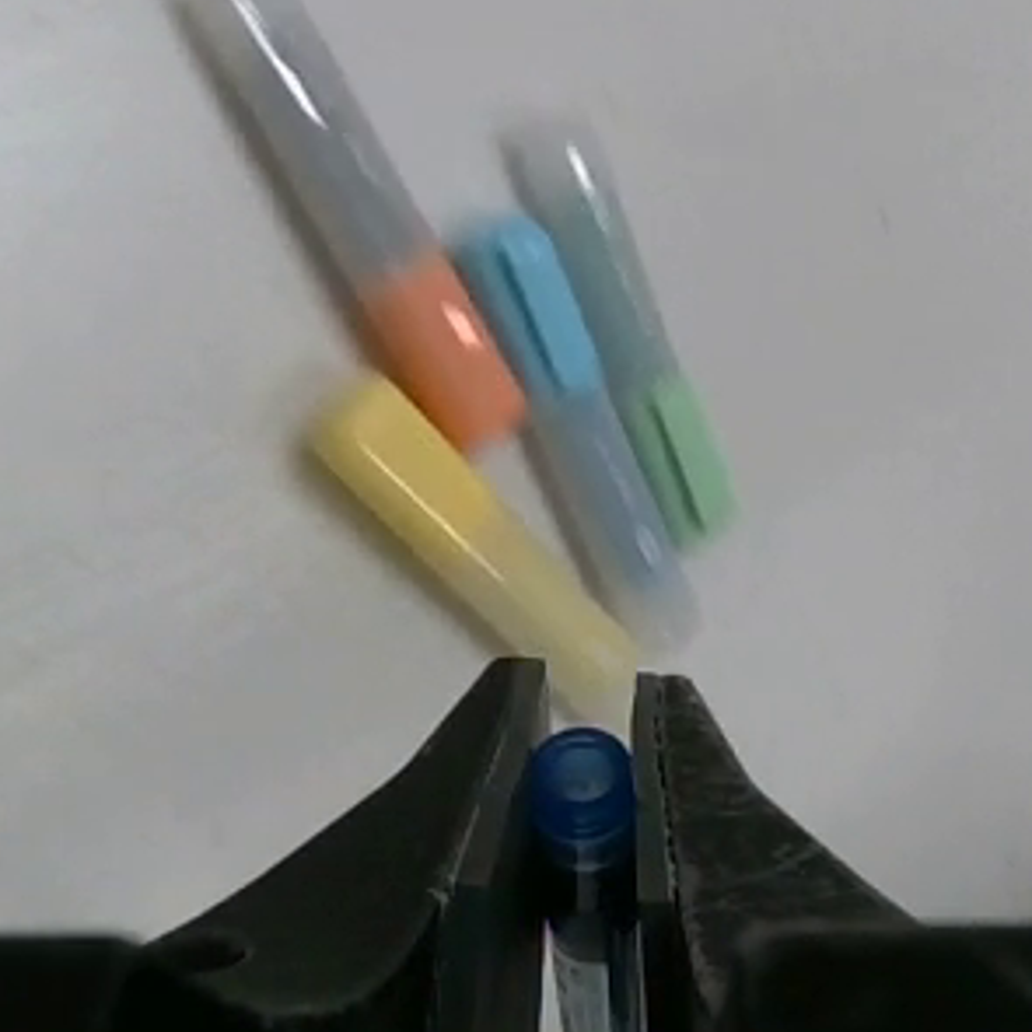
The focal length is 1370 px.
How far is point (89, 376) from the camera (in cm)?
27.1
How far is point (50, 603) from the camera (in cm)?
26.3
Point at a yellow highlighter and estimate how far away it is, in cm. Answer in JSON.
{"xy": [376, 439], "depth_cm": 29.5}
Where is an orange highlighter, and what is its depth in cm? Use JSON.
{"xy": [267, 50], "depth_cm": 29.2}
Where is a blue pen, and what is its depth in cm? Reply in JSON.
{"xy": [509, 260], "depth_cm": 32.5}
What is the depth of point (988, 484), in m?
0.492
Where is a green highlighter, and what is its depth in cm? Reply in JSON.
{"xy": [561, 183], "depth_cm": 34.6}
